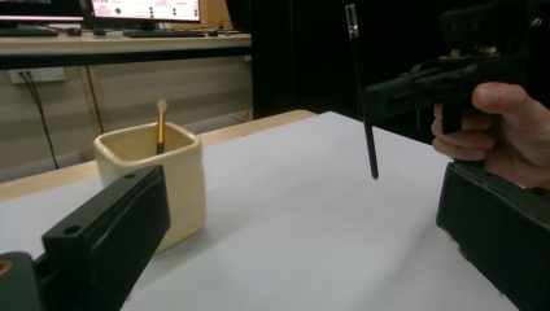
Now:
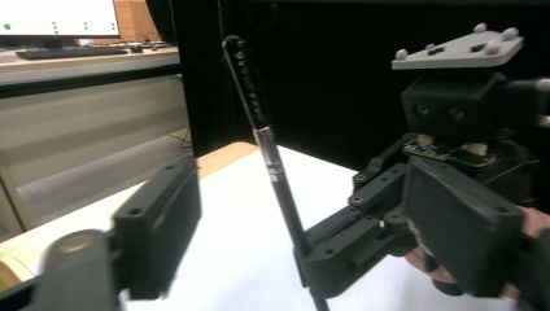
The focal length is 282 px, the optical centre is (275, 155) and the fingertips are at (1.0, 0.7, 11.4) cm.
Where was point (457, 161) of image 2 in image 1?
[472, 57]
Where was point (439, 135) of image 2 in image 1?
[464, 45]
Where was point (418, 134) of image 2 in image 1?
[450, 50]
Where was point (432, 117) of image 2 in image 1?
[459, 29]
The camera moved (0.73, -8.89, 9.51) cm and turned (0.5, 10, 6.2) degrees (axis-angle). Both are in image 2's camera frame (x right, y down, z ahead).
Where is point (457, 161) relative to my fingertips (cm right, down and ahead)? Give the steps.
Match in image 1: (472, 57)
Lens distortion: small
Corrected for the turn = (472, 57) rotated by (-0.5, -10, -6.2) degrees = (396, 53)
Parallax in y = 53 - 161 = -108 px
Pixels from centre = 53 - 155 = -102 px
Depth = (focal length × move down - pixels from centre × move ahead) / parallax = (282 × (-8.89) - (-102) × 9.51) / (-108) = (-2506.98 - (-970.02)) / (-108) = -1536.96 / (-108) = 14.2 cm
Right of the camera = (x - centre x) × depth / focal length = (457 - 275) × 14.2 / 282 = 9.2 cm
Down from the camera = (y - centre y) × depth / focal length = (161 - 155) × 14.2 / 282 = 0.3 cm
Offset = (right, down, depth) - fingertips = (9.2, 0.3, 14.2) - (1.0, 0.7, 11.4) = (8.2, -0.4, 2.8) cm
Between the fingers? no
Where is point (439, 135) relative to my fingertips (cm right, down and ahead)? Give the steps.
Match in image 1: (464, 45)
Lens distortion: small
Corrected for the turn = (464, 45) rotated by (-0.5, -10, -6.2) degrees = (388, 42)
Parallax in y = 42 - 135 = -93 px
Pixels from centre = 42 - 155 = -113 px
Depth = (focal length × move down - pixels from centre × move ahead) / parallax = (282 × (-8.89) - (-113) × 9.51) / (-93) = (-2506.98 - (-1074.63)) / (-93) = -1432.35 / (-93) = 15.4 cm
Right of the camera = (x - centre x) × depth / focal length = (439 - 275) × 15.4 / 282 = 9.0 cm
Down from the camera = (y - centre y) × depth / focal length = (135 - 155) × 15.4 / 282 = -1.1 cm
Offset = (right, down, depth) - fingertips = (9.0, -1.1, 15.4) - (1.0, 0.7, 11.4) = (8.0, -1.8, 4.0) cm
Between the fingers? no
